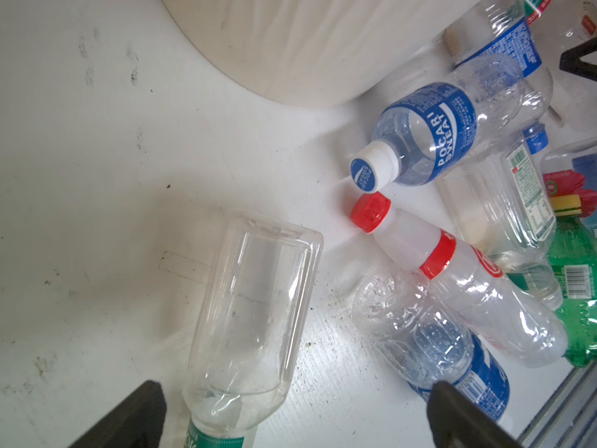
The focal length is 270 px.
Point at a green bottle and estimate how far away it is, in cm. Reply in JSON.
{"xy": [578, 255], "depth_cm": 26.4}
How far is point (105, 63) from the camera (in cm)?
16.9
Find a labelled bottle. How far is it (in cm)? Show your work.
Position in the image: (505, 314)
Opposite edges: (364, 195), (558, 359)
Size in pixels = √((558 - 364)² + (359 - 195)²) = 254 px
Physical size ≈ 20.1 cm
Depth = focal length · physical size / size in pixels = 270 · 20.1 / 254 = 21.4 cm
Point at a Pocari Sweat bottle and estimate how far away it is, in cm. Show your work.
Position in the image: (429, 128)
Opposite edges: (413, 92), (461, 158)
Size in pixels = √((461 - 413)² + (158 - 92)²) = 82 px
Physical size ≈ 5.7 cm
Depth = focal length · physical size / size in pixels = 270 · 5.7 / 82 = 18.8 cm
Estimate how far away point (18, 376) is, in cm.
14.8
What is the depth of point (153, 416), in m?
0.088
